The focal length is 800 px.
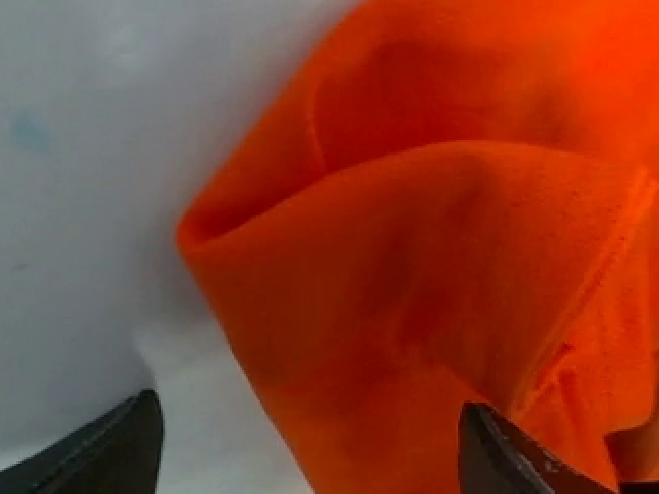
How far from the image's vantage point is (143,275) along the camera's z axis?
0.446 feet

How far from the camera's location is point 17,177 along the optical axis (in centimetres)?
11.9

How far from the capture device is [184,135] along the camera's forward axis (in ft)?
0.418

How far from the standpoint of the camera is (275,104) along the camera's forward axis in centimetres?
13.1

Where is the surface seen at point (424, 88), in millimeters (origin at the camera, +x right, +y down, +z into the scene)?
(16, -26, 135)

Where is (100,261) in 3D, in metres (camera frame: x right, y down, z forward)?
(-0.038, 0.002, 0.131)

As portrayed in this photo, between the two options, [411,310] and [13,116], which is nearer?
[13,116]

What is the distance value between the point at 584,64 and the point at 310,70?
50 mm

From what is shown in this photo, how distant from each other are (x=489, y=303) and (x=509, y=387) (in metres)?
0.015

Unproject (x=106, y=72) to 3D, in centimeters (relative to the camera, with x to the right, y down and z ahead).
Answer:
(-3.2, -2.5, 11.8)

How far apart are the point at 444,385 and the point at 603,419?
43mm

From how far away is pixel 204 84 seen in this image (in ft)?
0.409

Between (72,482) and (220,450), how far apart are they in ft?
0.211

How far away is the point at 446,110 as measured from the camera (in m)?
0.137

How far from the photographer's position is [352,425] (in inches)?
5.99

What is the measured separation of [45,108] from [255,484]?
0.311 ft

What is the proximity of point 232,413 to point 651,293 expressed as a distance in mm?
92

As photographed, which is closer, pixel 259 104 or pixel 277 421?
pixel 259 104

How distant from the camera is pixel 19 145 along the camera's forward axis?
117mm

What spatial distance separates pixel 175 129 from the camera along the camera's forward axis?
126 millimetres

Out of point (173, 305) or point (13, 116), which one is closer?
point (13, 116)
